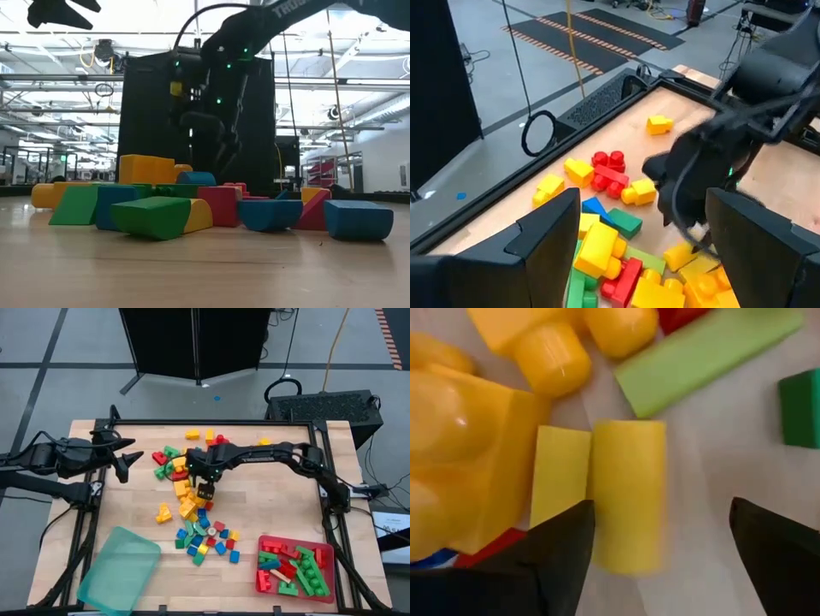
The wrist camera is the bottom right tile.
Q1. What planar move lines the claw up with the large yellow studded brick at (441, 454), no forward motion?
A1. left: 2.8 inches and up: 1.1 inches

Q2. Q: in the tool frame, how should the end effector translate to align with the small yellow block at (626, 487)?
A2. left: 0.6 inches and up: 0.3 inches

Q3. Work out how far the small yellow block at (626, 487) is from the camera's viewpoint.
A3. 4.4 inches

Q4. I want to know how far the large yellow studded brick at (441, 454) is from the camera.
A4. 3.4 inches

